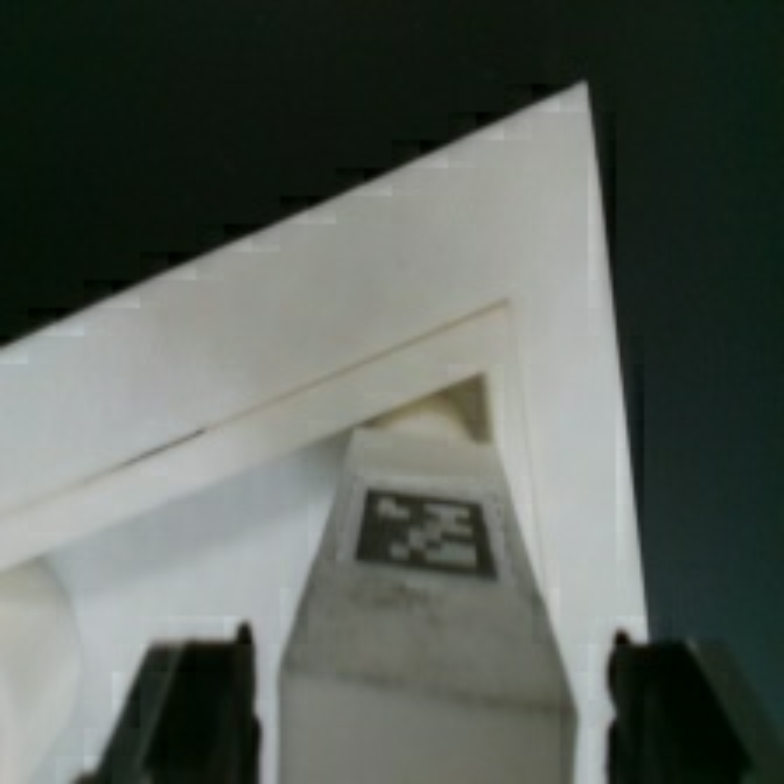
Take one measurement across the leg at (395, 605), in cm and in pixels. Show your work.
Real size: about 3.0 cm
Endpoints: (299, 605), (544, 605)
Size in pixels = 544 - 299 = 245 px
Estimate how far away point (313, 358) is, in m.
0.118
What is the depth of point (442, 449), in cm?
11.6
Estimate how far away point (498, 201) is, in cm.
11.4
